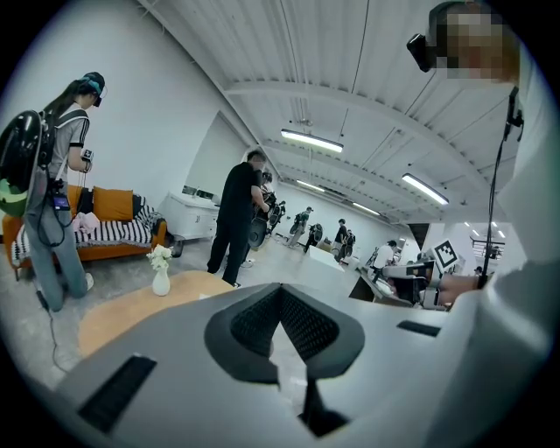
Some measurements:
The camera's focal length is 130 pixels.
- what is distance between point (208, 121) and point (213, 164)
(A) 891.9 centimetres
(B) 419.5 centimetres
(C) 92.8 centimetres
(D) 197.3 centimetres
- (C) 92.8 centimetres
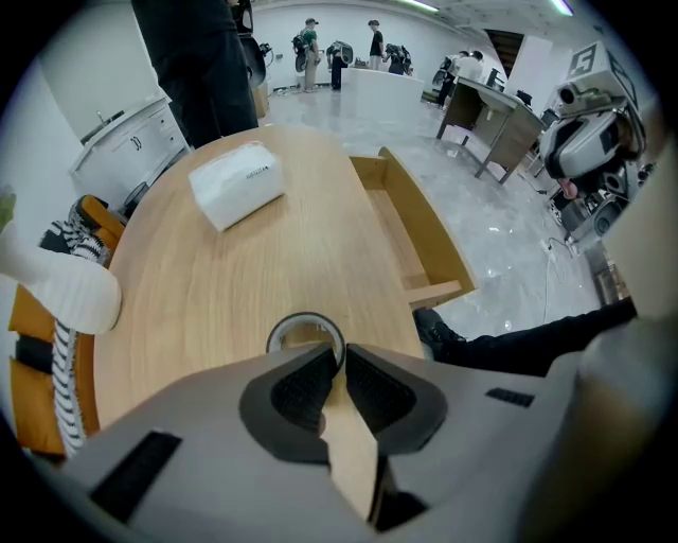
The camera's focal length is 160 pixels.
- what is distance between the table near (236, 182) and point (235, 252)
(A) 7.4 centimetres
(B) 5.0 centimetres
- (A) 7.4 centimetres
